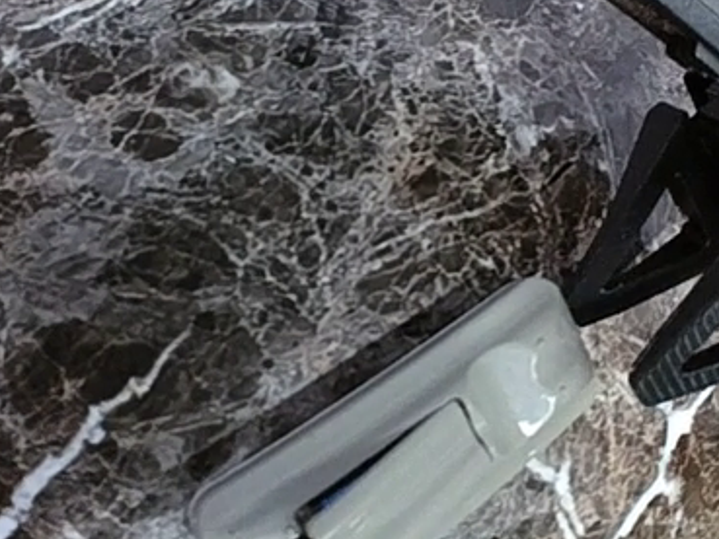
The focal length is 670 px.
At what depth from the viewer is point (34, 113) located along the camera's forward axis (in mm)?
163

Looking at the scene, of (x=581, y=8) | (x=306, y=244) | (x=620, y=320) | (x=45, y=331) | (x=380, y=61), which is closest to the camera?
(x=45, y=331)

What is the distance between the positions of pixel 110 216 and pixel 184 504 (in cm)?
7.9

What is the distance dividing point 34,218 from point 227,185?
0.054 meters

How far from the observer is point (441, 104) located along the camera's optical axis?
22.0 centimetres

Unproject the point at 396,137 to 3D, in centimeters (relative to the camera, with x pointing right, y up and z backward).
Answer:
(1.2, 4.2, -21.0)

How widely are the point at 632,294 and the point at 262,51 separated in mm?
149

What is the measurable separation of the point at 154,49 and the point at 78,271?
0.068 metres

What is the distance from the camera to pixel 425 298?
0.206m

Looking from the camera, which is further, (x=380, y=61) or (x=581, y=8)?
(x=581, y=8)

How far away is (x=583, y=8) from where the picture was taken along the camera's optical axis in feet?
0.859

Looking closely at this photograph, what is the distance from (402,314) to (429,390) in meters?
0.031

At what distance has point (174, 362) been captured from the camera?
171mm

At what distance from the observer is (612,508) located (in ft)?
0.747

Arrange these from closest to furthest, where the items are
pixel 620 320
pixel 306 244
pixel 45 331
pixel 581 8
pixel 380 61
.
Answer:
pixel 45 331, pixel 306 244, pixel 380 61, pixel 620 320, pixel 581 8

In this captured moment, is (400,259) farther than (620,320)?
No

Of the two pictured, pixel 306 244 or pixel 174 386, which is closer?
pixel 174 386

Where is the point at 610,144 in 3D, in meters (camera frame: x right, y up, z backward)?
(0.102, 0.049, -0.254)

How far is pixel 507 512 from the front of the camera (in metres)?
0.208

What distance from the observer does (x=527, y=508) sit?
0.693 ft

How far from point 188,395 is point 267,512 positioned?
38mm

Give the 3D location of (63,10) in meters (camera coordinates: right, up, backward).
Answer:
(-0.086, 0.074, -0.170)

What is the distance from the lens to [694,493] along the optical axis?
0.249 m
